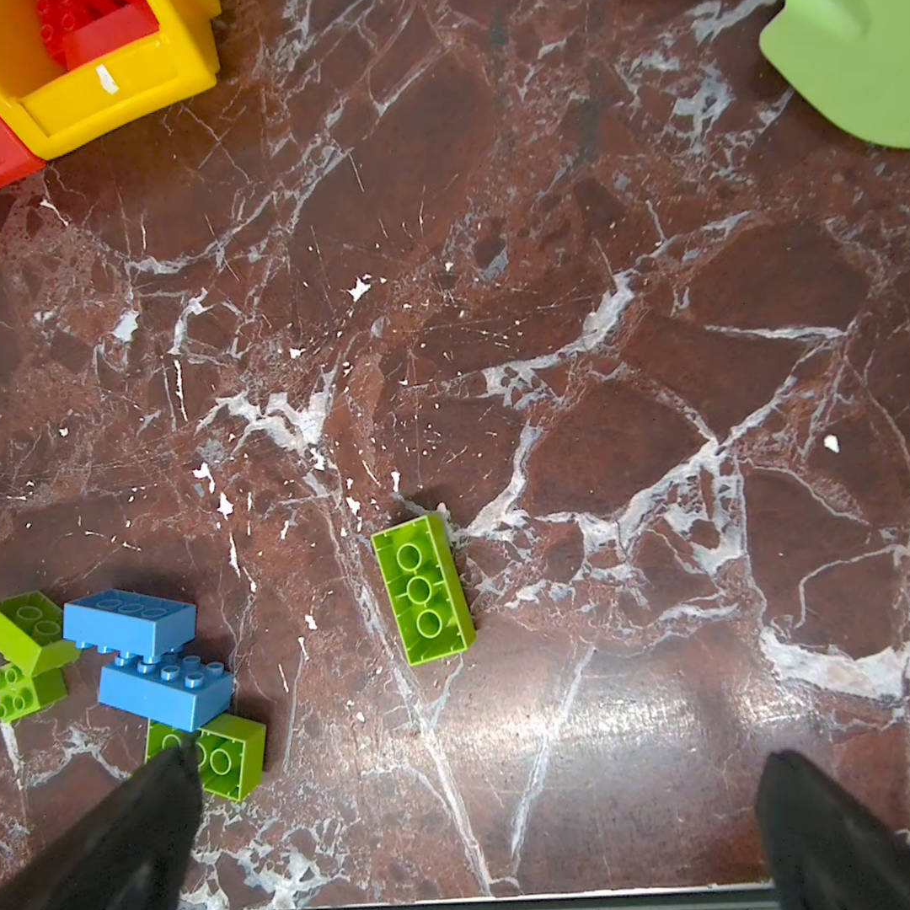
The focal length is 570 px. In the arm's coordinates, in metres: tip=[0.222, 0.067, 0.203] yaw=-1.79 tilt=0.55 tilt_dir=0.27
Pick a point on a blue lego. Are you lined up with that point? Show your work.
Blue lego: pixel (168, 690)
Where the gripper would land: (572, 563)
Error right in the image ≈ -0.214 m
Error up in the image ≈ -0.067 m
Image right, in the arm's axes = (cos(yaw), sin(yaw)) = (cos(-1.79), sin(-1.79)) = (-0.217, -0.976)
Image up, in the arm's axes = (-sin(yaw), cos(yaw)) = (0.976, -0.217)
Move = error right × image right + error up × image up = -0.214 × (-0.217, -0.976) + (-0.067) × (0.976, -0.217) = (-0.019, 0.223) m
Goal = tip + move = (0.222, 0.067) + (-0.019, 0.223) = (0.203, 0.290) m
Length of the move = √((-0.019)² + 0.223²) = 0.224 m
Lined up (within 0.02 m)? 0.224 ≥ 0.02, so no
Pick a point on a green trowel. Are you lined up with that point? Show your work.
Green trowel: pixel (887, 34)
Where the gripper would land: (572, 563)
Error right in the image ≈ 0.136 m
Error up in the image ≈ 0.218 m
Image right, in the arm's axes = (cos(yaw), sin(yaw)) = (cos(-1.79), sin(-1.79)) = (-0.217, -0.976)
Image up, in the arm's axes = (-sin(yaw), cos(yaw)) = (0.976, -0.217)
Move = error right × image right + error up × image up = 0.136 × (-0.217, -0.976) + 0.218 × (0.976, -0.217) = (0.183, -0.180) m
Goal = tip + move = (0.222, 0.067) + (0.183, -0.180) = (0.405, -0.113) m
Length of the move = √(0.183² + (-0.180)²) = 0.257 m
Lined up (within 0.02 m)? 0.257 ≥ 0.02, so no
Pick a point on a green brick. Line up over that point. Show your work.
Green brick: pixel (409, 549)
Where the gripper would land: (572, 563)
Error right in the image ≈ -0.080 m
Error up in the image ≈ 0.006 m
Image right, in the arm's axes = (cos(yaw), sin(yaw)) = (cos(-1.79), sin(-1.79)) = (-0.217, -0.976)
Image up, in the arm's axes = (-sin(yaw), cos(yaw)) = (0.976, -0.217)
Move = error right × image right + error up × image up = -0.080 × (-0.217, -0.976) + 0.006 × (0.976, -0.217) = (0.023, 0.077) m
Goal = tip + move = (0.222, 0.067) + (0.023, 0.077) = (0.245, 0.144) m
Length of the move = √(0.023² + 0.077²) = 0.080 m
Lined up before moving (within 0.02 m)? 0.080 ≥ 0.02, so no
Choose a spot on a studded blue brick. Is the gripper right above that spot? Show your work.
Studded blue brick: pixel (117, 620)
Where the gripper would land: (572, 563)
Error right in the image ≈ -0.247 m
Error up in the image ≈ -0.035 m
Image right, in the arm's axes = (cos(yaw), sin(yaw)) = (cos(-1.79), sin(-1.79)) = (-0.217, -0.976)
Image up, in the arm's axes = (-sin(yaw), cos(yaw)) = (0.976, -0.217)
Move = error right × image right + error up × image up = -0.247 × (-0.217, -0.976) + (-0.035) × (0.976, -0.217) = (0.019, 0.249) m
Goal = tip + move = (0.222, 0.067) + (0.019, 0.249) = (0.241, 0.316) m
Length of the move = √(0.019² + 0.249²) = 0.250 m
Lined up (within 0.02 m)? 0.250 ≥ 0.02, so no
